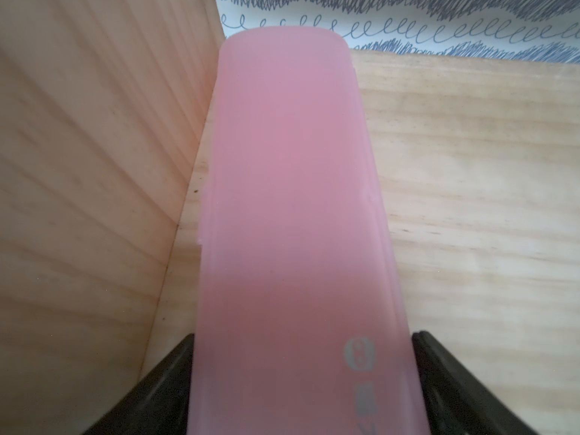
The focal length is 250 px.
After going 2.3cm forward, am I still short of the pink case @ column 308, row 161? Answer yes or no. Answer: yes
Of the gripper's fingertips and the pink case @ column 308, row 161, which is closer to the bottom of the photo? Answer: the gripper's fingertips
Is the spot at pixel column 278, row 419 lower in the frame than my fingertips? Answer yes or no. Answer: yes
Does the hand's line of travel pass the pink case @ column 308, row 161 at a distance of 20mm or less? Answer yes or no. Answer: no
